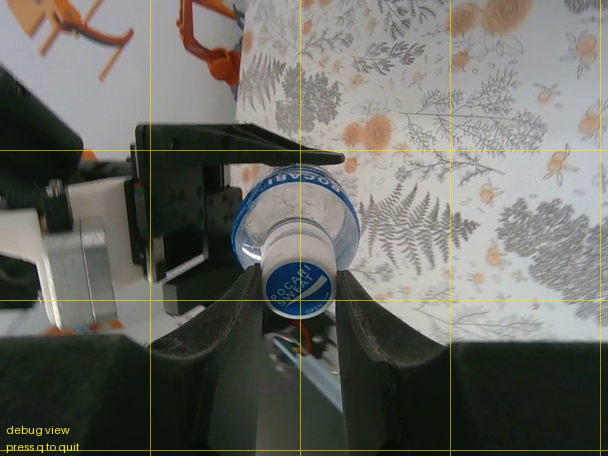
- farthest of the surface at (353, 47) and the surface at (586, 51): surface at (353, 47)
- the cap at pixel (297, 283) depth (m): 0.132
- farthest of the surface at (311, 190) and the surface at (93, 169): surface at (93, 169)
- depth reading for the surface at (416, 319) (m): 0.421
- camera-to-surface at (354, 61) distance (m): 0.470
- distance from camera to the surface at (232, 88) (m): 0.772
